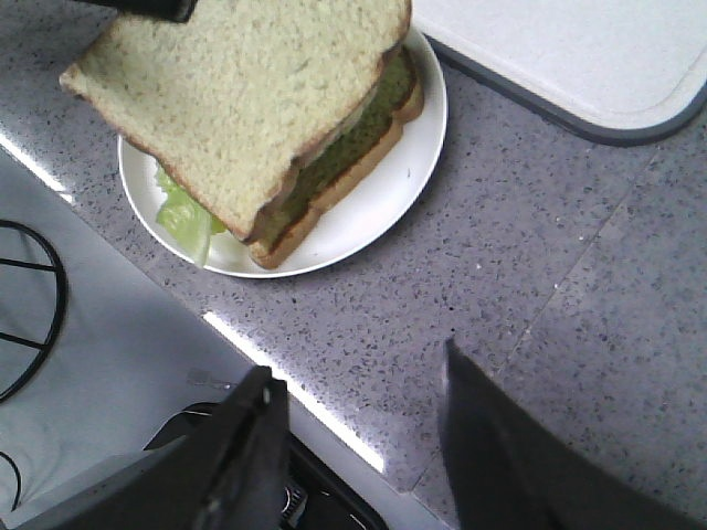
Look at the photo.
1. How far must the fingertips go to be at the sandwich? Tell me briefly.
The fingertips are 16.2 centimetres from the sandwich.
